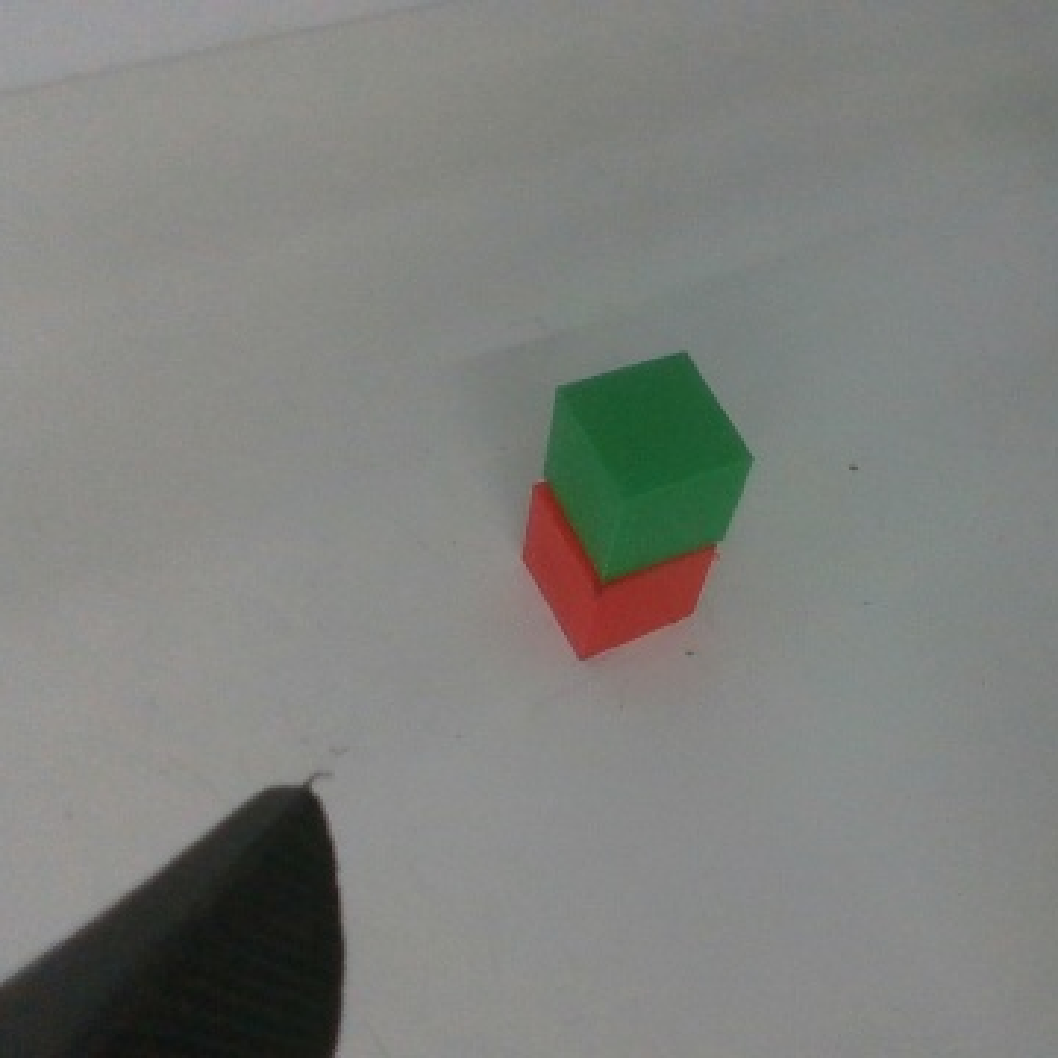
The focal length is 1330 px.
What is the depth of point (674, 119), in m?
0.663
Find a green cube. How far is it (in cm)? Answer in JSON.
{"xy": [650, 456], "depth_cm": 42.6}
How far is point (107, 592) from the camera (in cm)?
47.7
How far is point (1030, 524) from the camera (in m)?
0.562
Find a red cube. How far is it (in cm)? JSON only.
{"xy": [612, 612], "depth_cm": 47.3}
